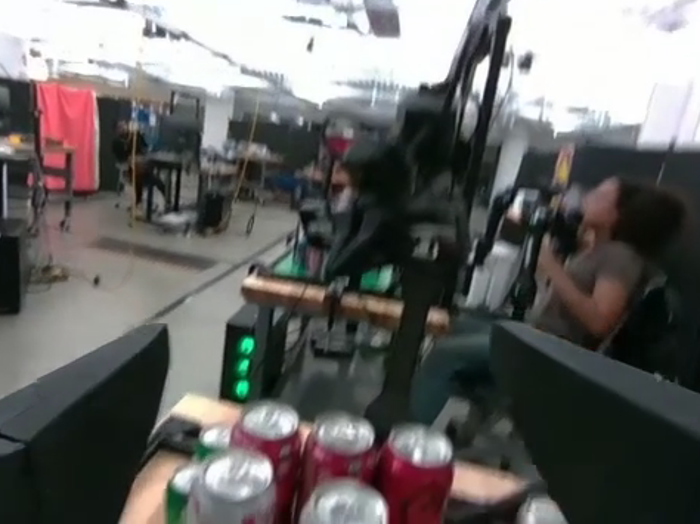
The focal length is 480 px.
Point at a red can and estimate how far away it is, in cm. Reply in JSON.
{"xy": [417, 467], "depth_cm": 39.8}
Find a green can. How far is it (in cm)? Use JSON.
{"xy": [217, 433], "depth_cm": 68.0}
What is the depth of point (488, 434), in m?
2.156
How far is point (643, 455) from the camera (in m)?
0.067
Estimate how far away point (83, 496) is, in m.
0.071
